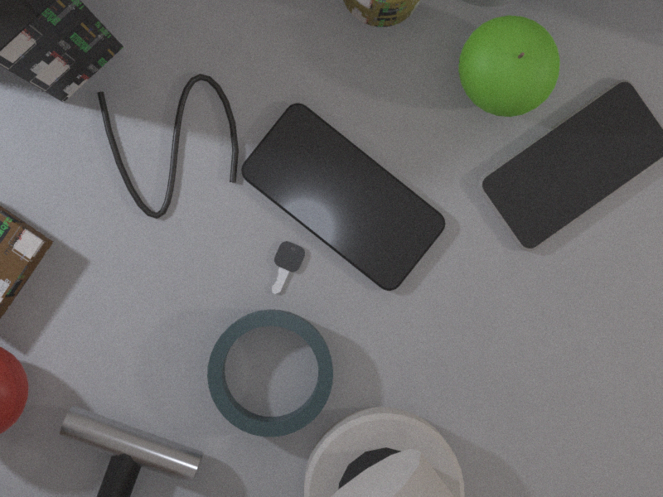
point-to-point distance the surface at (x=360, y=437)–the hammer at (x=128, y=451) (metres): 0.180
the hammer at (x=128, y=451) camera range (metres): 0.697
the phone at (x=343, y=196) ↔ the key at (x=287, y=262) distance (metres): 0.070
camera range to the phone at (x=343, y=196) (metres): 0.719
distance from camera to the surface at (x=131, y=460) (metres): 0.699
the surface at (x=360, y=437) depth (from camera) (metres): 0.692
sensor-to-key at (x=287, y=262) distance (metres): 0.723
